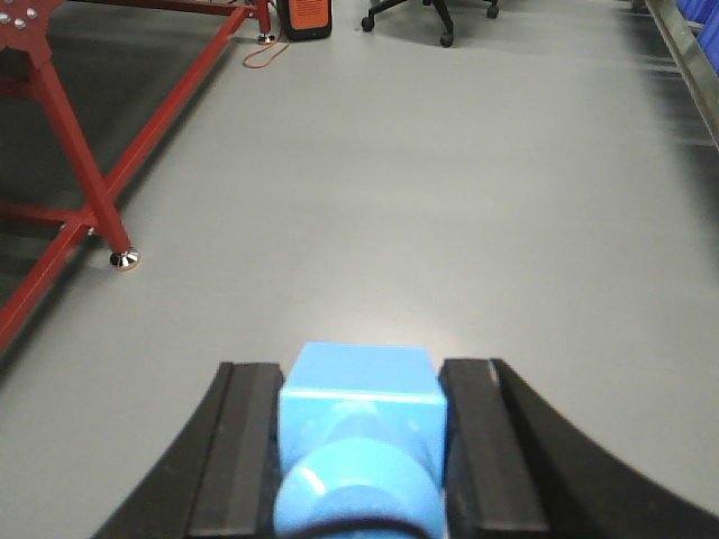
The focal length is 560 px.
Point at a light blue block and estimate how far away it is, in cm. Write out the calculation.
Position in the image: (360, 404)
Opposite edges: (278, 440), (445, 440)
Size in pixels = 445 - 278 = 167 px
Real size ≈ 3.3 cm
Distance = focal length * real size / size in pixels = 560 * 3.3 / 167 = 11.1 cm
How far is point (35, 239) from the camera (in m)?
1.654
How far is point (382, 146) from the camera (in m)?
2.001
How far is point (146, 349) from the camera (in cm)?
140.8
